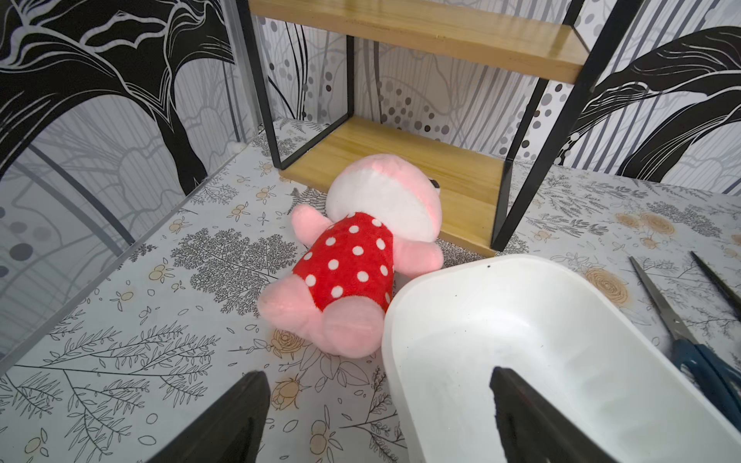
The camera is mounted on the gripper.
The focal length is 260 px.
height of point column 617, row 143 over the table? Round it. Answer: about 4 centimetres
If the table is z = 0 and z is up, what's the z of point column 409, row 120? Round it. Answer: about 2 centimetres
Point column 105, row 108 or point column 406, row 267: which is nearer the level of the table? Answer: point column 406, row 267
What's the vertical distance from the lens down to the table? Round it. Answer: about 21 centimetres
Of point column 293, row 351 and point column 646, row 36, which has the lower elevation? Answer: point column 293, row 351
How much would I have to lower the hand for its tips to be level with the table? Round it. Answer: about 11 centimetres
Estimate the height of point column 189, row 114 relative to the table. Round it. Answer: about 4 centimetres
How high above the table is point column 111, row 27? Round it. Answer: about 14 centimetres
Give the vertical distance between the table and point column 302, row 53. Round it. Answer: about 9 centimetres
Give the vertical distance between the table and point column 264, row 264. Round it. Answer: about 0 centimetres
